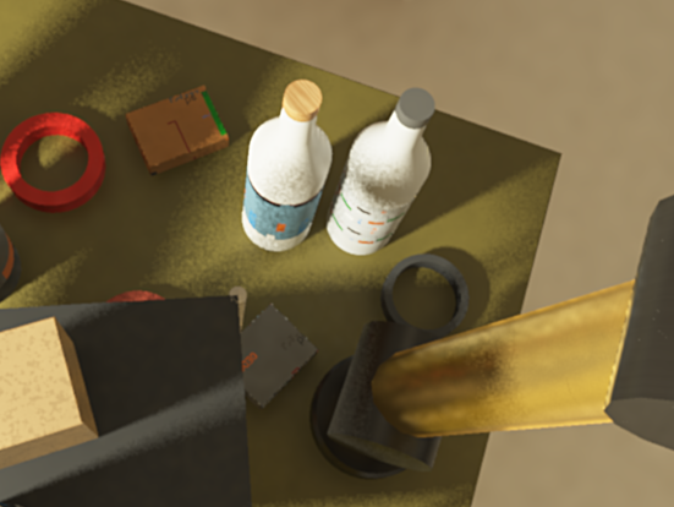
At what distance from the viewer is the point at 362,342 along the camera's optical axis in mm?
837

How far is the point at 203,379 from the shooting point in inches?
22.49

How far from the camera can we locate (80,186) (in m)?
0.993

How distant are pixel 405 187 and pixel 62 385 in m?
0.442

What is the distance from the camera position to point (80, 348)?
0.567 metres

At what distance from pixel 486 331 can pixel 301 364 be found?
366 mm

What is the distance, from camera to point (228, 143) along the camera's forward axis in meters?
1.046

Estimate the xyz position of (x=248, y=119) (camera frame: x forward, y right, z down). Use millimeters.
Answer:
(1067, -101, -153)

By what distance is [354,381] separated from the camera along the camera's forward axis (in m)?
0.816

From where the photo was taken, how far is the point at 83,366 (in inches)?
22.20

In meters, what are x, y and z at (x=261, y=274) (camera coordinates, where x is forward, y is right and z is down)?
(1.016, -0.083, 0.023)

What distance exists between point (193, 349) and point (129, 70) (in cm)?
57.8

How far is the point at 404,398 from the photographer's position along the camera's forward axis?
732mm

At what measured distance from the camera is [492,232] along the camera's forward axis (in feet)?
3.499

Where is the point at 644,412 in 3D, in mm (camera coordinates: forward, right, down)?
(429, 141, 73)
